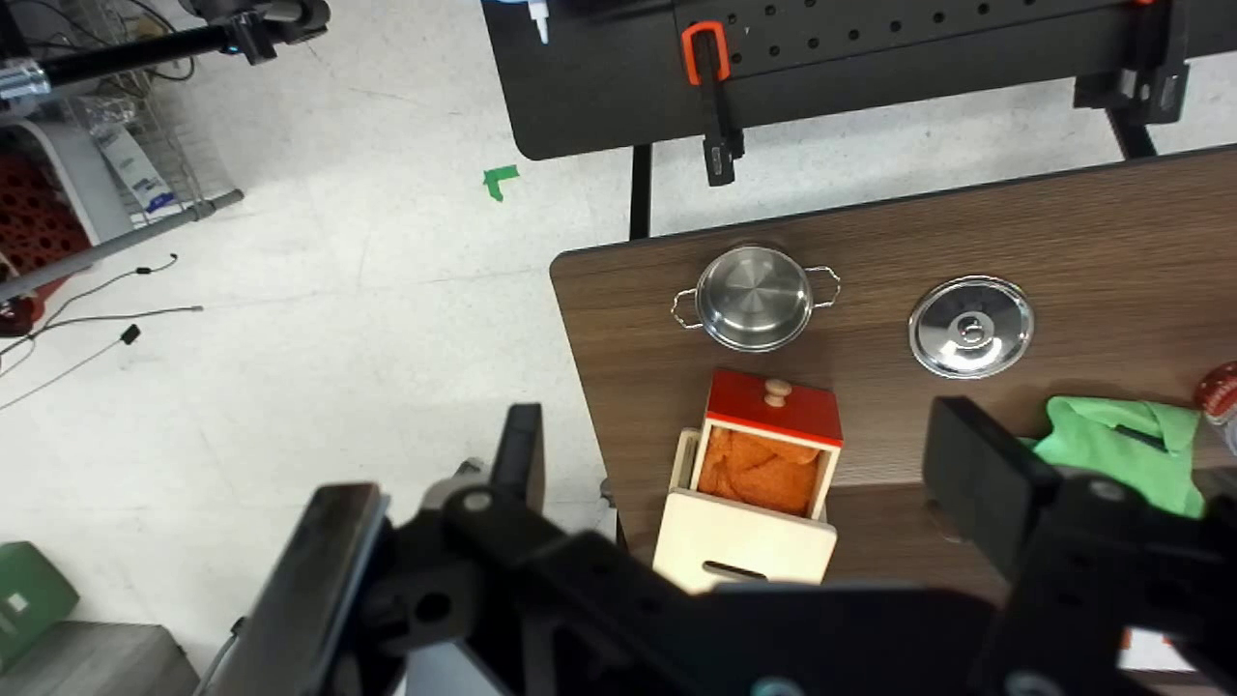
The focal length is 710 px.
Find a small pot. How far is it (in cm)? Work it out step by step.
Location: (754, 286)
Endpoints: (738, 350), (771, 249)
Apparent size = sqrt((771 - 738)^2 + (350 - 249)^2) = 106 px
True size ≈ 9.9 cm
Distance from the camera = focal length * true size / apparent size = 710 * 9.9 / 106 = 66.3 cm
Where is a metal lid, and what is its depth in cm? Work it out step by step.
Location: (972, 317)
Endpoints: (971, 275), (971, 378)
Apparent size = 378 - 275 = 103 px
True size ≈ 9.7 cm
Distance from the camera = focal length * true size / apparent size = 710 * 9.7 / 103 = 66.9 cm
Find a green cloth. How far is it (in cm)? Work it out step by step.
Location: (1088, 446)
Endpoints: (1051, 432), (1191, 463)
Apparent size = sqrt((1191 - 1051)^2 + (463 - 432)^2) = 143 px
True size ≈ 12.2 cm
Distance from the camera = focal length * true size / apparent size = 710 * 12.2 / 143 = 60.6 cm
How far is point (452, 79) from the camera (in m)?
1.47
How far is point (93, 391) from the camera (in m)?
2.16
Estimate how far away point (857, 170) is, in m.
1.35
